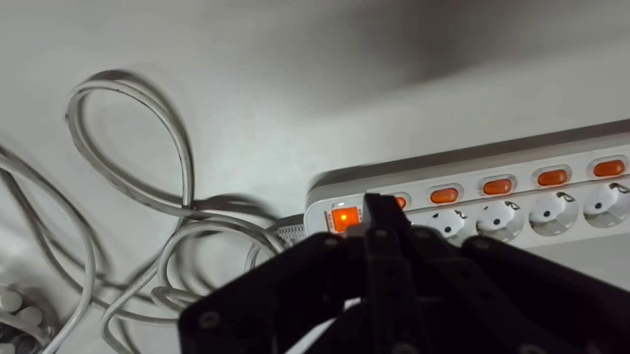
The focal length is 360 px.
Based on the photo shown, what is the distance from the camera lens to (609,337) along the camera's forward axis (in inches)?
3.47

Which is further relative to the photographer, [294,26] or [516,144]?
[516,144]

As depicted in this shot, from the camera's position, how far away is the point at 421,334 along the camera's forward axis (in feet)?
0.240

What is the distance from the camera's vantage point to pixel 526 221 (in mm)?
293

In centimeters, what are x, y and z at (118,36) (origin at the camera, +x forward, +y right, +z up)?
(29.2, -16.0, 11.5)

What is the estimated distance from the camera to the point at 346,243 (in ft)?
0.418

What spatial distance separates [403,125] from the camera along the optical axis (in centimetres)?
31.2

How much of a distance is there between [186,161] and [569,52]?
331 millimetres

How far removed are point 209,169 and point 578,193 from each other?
0.311 metres

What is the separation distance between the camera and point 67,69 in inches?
11.88

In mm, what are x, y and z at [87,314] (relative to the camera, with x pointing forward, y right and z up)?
(375, -238, -141)

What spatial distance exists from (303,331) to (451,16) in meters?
0.267

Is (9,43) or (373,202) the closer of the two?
(373,202)

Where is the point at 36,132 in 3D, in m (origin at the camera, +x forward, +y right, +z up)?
(0.321, -0.249, 0.041)

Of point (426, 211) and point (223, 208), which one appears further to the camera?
point (223, 208)

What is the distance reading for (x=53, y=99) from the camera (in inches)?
12.23

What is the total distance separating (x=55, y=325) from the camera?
391mm

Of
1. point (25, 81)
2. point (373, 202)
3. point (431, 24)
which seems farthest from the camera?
point (25, 81)

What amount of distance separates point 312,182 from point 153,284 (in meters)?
0.192

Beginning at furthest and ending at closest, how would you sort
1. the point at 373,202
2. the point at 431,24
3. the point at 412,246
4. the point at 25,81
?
the point at 25,81, the point at 431,24, the point at 373,202, the point at 412,246

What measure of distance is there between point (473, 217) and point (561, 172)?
0.074 m

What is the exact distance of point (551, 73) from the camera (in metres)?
0.294
